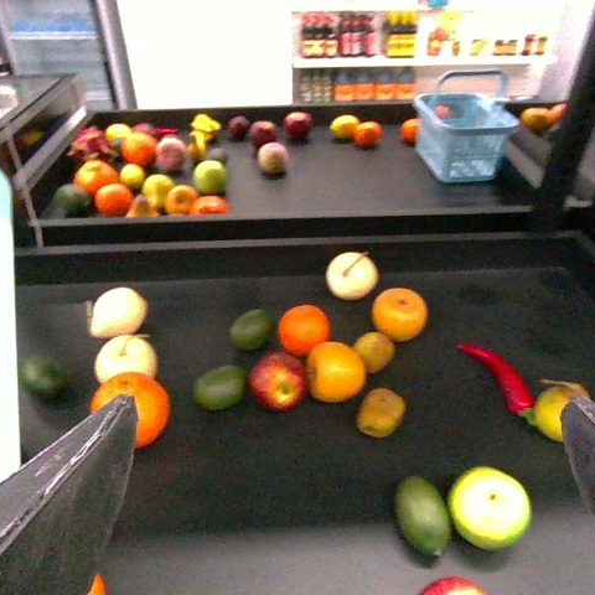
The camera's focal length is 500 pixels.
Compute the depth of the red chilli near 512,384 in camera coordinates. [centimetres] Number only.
73.5
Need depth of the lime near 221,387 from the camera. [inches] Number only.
27.4
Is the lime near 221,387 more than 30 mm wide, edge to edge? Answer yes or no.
Yes.
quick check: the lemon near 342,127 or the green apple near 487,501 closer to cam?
green apple
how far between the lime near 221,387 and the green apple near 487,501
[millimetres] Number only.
370
